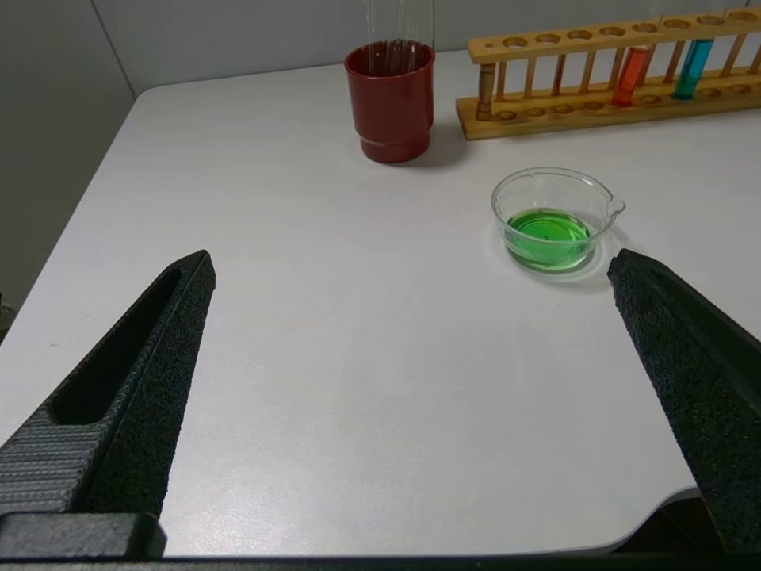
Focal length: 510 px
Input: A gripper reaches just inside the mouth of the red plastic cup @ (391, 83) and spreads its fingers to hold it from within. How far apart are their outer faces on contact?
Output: 7.1 centimeters
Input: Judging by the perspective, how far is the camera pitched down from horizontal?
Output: 46°
